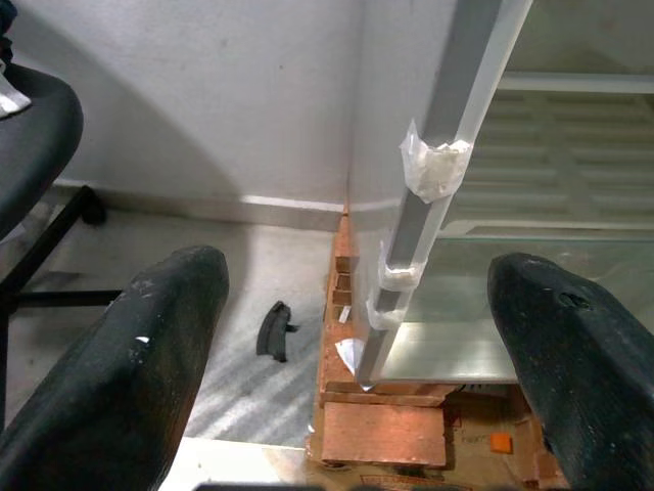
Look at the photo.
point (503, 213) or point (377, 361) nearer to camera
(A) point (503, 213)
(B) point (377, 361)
A
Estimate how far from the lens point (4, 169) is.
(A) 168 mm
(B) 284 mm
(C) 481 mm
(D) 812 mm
C
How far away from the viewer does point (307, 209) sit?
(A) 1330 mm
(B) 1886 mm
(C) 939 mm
C
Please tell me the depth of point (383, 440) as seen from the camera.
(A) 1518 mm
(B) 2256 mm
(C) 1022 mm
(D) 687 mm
D
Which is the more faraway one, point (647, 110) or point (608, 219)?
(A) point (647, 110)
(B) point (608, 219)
A
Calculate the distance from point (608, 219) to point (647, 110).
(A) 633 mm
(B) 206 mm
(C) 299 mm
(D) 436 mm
B
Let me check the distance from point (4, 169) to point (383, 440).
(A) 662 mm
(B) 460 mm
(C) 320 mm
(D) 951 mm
A
